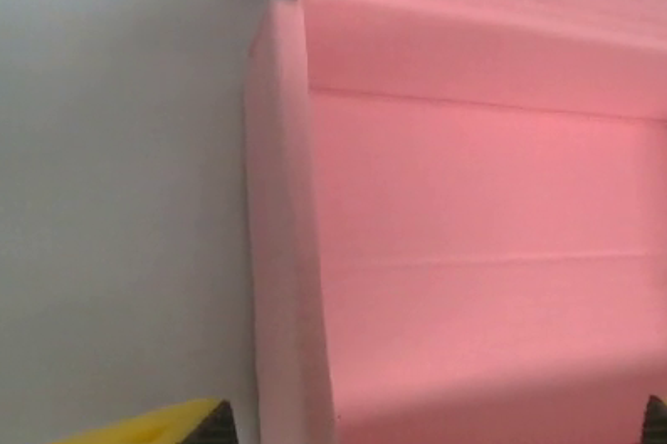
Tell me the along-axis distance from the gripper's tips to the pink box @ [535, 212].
0.100 m.

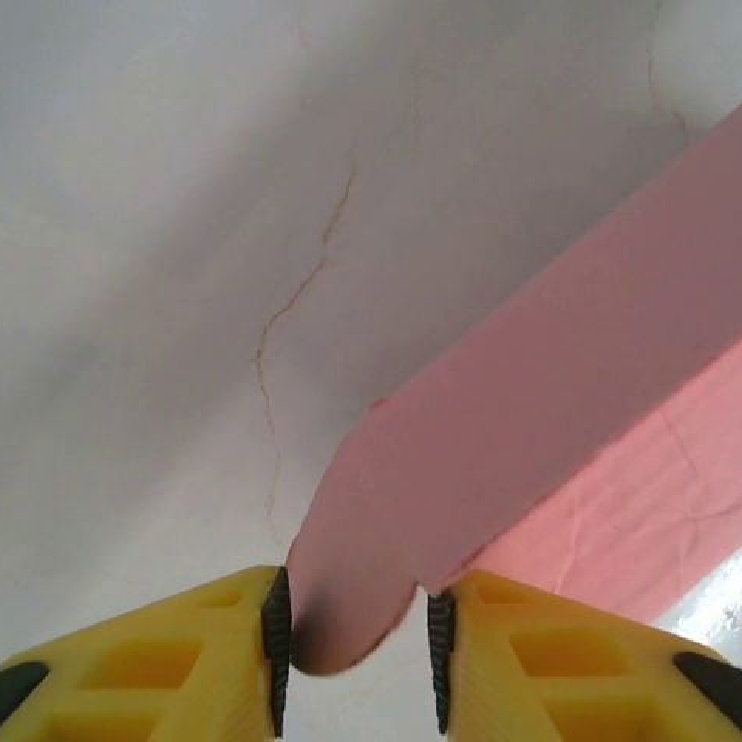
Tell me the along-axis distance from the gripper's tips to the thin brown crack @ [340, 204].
0.138 m.

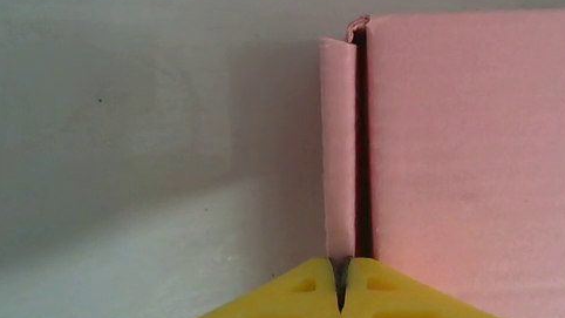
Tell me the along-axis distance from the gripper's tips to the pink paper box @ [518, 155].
0.011 m.

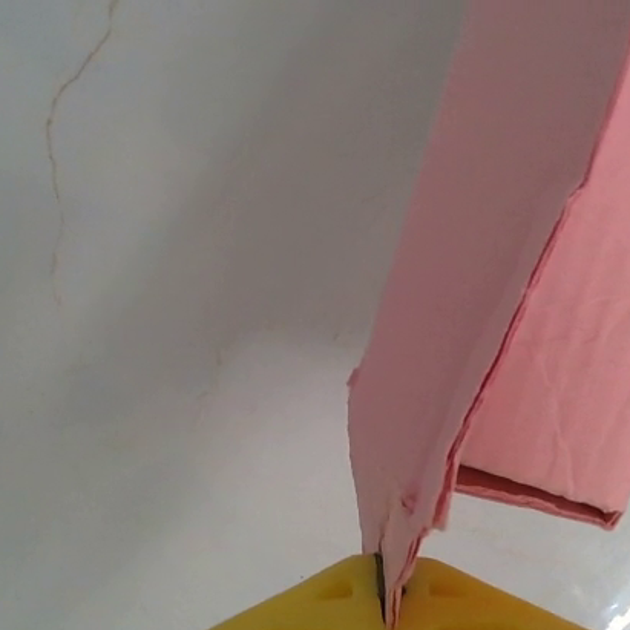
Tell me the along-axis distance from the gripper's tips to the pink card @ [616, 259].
0.015 m.

